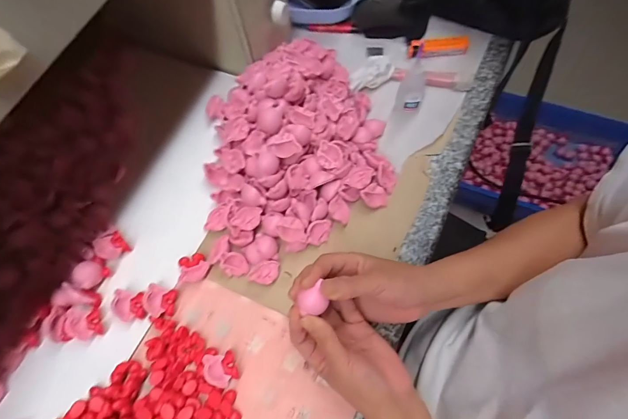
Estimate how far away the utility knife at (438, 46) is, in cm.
46.6
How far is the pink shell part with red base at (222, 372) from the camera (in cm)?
35.1
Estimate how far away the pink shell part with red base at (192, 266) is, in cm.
39.7
